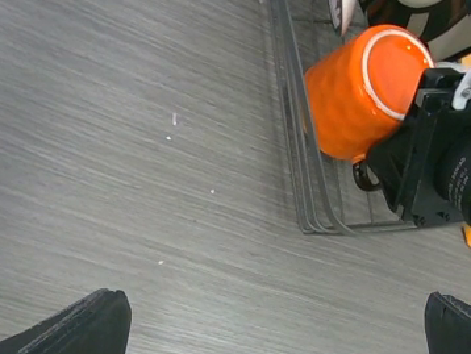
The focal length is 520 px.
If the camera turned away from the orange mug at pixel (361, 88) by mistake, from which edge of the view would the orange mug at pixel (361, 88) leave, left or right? right
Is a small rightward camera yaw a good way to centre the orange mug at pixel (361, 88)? yes
